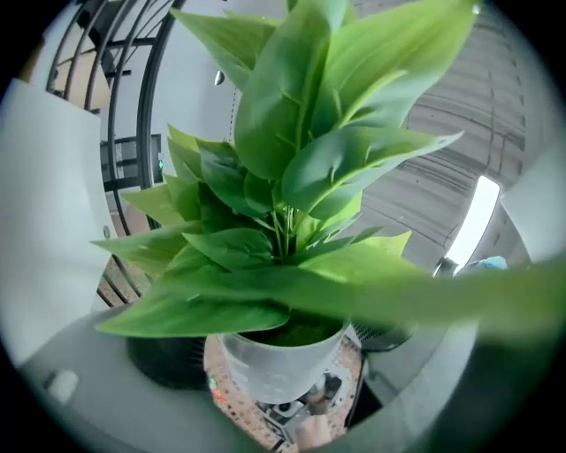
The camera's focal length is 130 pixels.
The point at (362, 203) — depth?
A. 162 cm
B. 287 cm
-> A. 162 cm
